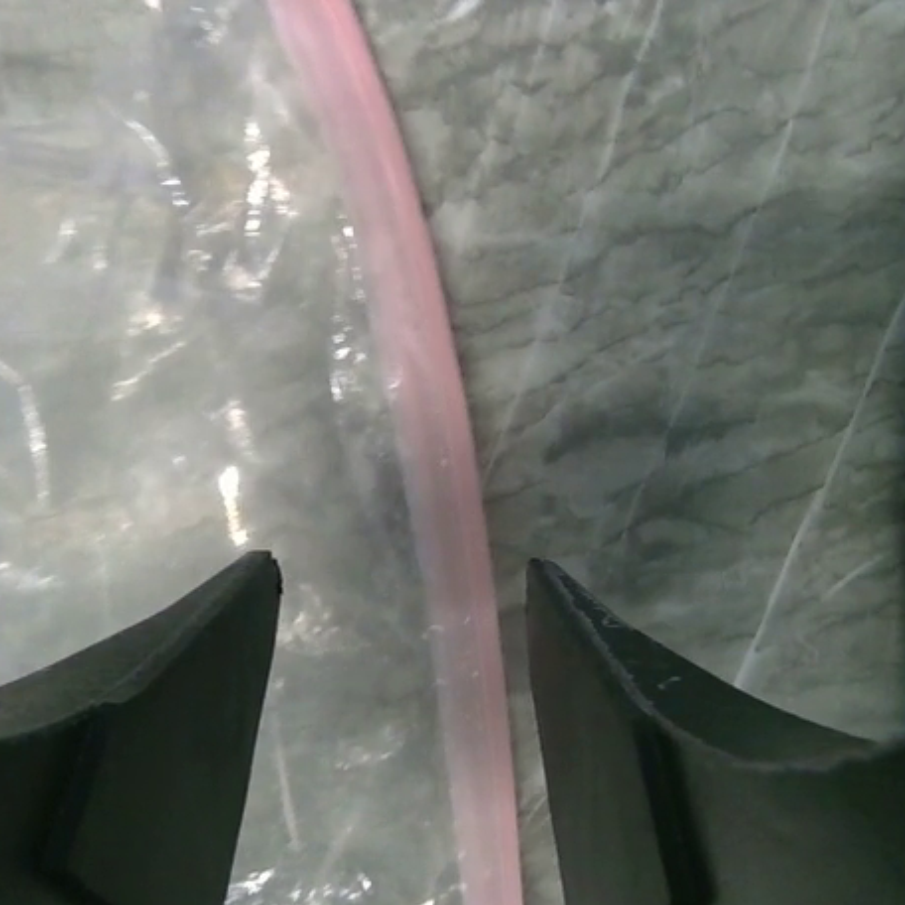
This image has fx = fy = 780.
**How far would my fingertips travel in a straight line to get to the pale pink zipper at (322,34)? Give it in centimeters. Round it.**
11

